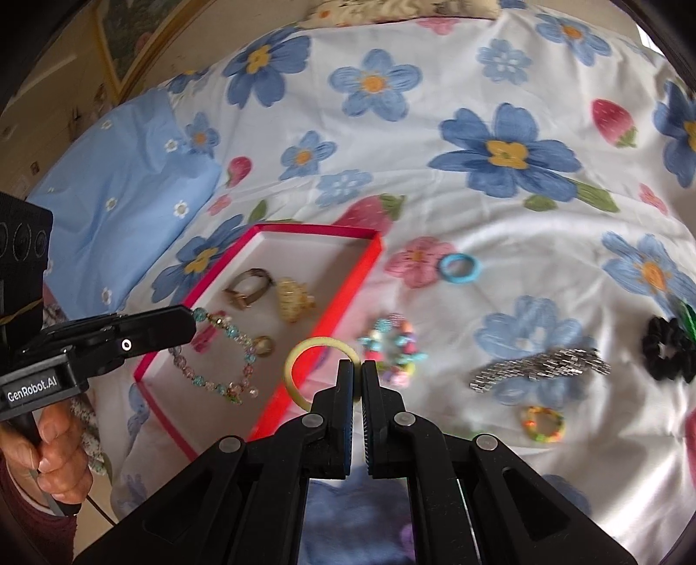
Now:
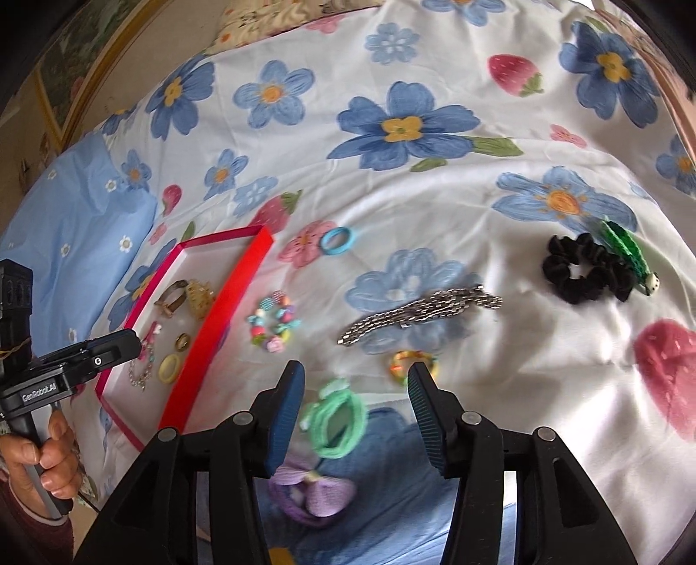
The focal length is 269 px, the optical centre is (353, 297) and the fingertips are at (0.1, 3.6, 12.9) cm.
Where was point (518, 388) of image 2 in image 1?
[617, 450]
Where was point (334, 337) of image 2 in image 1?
[465, 379]
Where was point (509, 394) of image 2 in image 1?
[609, 455]
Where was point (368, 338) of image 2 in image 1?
[499, 387]
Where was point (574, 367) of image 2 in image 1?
[652, 436]
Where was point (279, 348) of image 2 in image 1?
[404, 383]
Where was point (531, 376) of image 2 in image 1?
[627, 441]
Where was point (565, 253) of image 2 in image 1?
[660, 334]
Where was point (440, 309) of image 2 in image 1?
[564, 367]
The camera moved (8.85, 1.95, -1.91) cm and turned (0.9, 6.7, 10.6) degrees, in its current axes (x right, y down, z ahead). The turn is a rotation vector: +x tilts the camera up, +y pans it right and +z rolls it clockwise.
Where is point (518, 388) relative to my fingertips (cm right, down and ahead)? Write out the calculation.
Same point in image 1: (617, 450)
Lens distortion: too large to triangulate
Depth: about 12.4 cm
Right of the camera: about 9.3 cm
Down from the camera: about 5.1 cm
Offset = (right, down, depth) - fingertips = (9.3, 5.1, 12.4) - (0.1, 3.6, 12.9) = (9.2, 1.5, -0.5) cm
Between the fingers? no
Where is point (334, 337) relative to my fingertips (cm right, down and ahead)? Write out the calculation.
Same point in image 1: (465, 379)
Lens distortion: too large to triangulate
Depth: about 21.2 cm
Right of the camera = (x - centre x) * depth / focal length = (334 - 353) * 21.2 / 269 = -1.5 cm
Down from the camera = (y - centre y) * depth / focal length = (337 - 297) * 21.2 / 269 = 3.2 cm
Offset = (right, down, depth) - fingertips = (-1.5, 3.2, 21.2) - (0.1, 3.6, 12.9) = (-1.6, -0.4, 8.3) cm
Between the fingers? no
